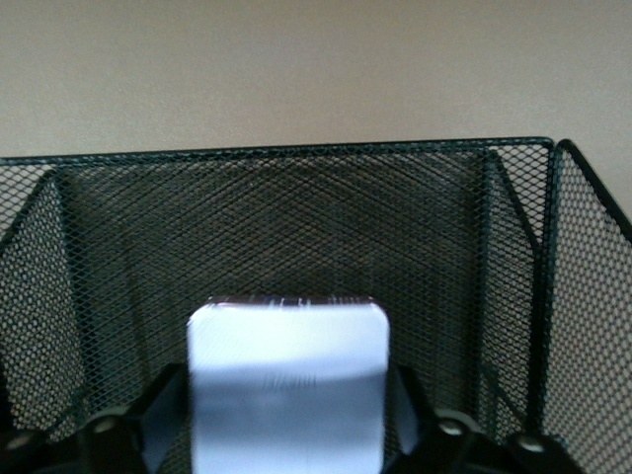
> Would you say the spot at column 7, row 170 lies more than 300 mm from where the camera is?
no
> Would you say the spot at column 479, row 140 lies more than 370 mm from where the camera is?
no
> Would you say the spot at column 251, row 256 lies more than 400 mm from where the camera is?
no
> Would you say the spot at column 529, row 109 lies more than 440 mm from where the camera is?
no
> Would you say the spot at column 546, row 455 lies more than 58 mm from where the camera is?
yes
> Would you say the spot at column 228, row 381 lies more than 100 mm from where the camera is?
yes
> Based on this photo, what's the distance between the spot at column 479, row 140 and the spot at column 7, row 170, in mm? Reply in plain English.
The direct distance between the spot at column 479, row 140 and the spot at column 7, row 170 works out to 232 mm.
